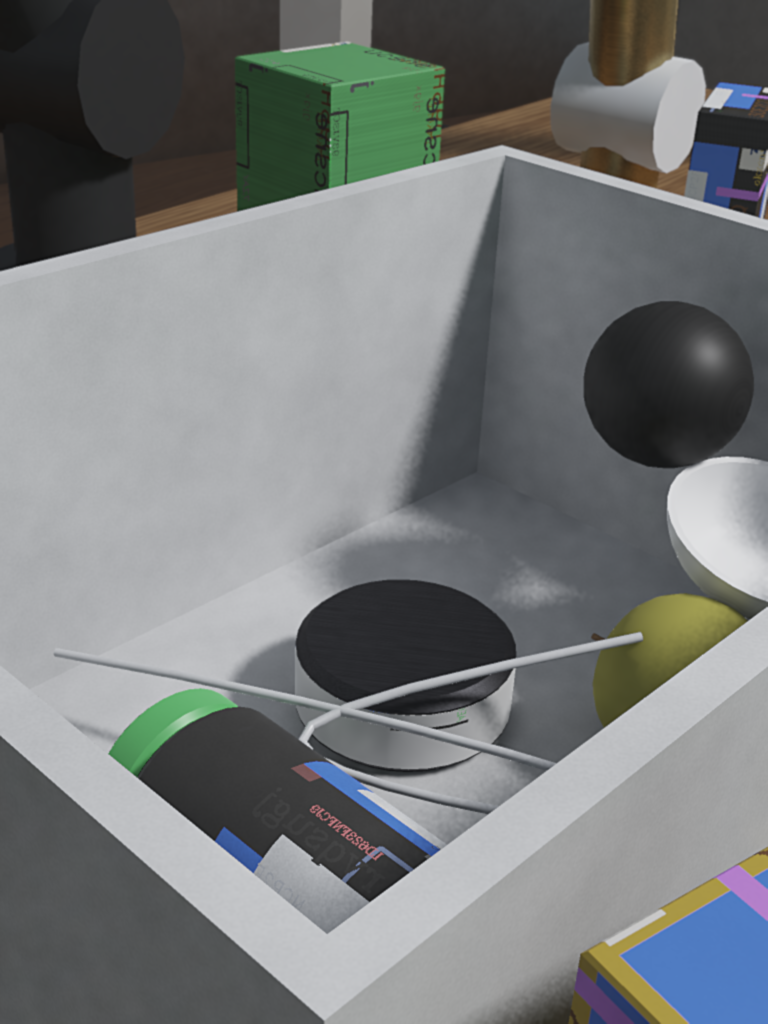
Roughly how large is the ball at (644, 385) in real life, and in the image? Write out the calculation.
Actual span ~ 6.5 cm
Endpoints: (583, 385), (753, 385)
Apparent span = 753 - 583 = 170 px
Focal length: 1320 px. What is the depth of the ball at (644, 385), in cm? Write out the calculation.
Depth = focal length * actual span / apparent span = 1320 * 6.5 / 170 = 50.5 cm
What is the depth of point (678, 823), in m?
0.273
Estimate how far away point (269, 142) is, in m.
0.635
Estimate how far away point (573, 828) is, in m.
0.235
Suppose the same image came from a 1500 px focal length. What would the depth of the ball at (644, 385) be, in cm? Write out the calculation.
Depth = focal length * actual span / apparent span = 1500 * 6.5 / 170 = 57.4 cm
